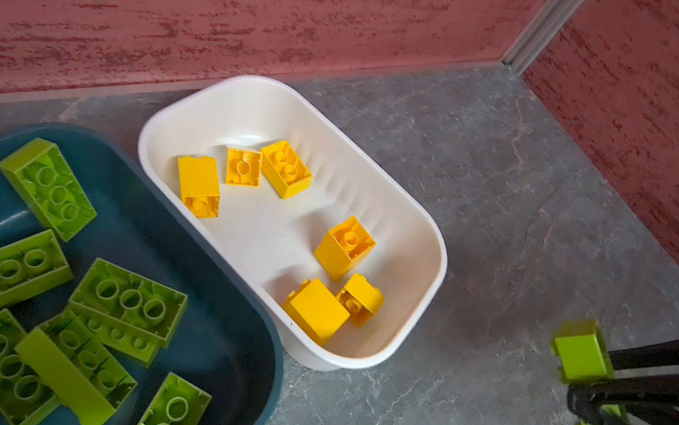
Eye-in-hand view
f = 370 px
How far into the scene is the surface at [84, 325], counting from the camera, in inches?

9 inches

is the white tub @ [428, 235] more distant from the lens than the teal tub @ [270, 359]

yes

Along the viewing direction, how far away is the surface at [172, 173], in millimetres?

310 millimetres

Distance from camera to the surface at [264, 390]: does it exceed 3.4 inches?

yes

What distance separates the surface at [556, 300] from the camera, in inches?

17 inches

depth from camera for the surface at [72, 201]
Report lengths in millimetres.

261 millimetres

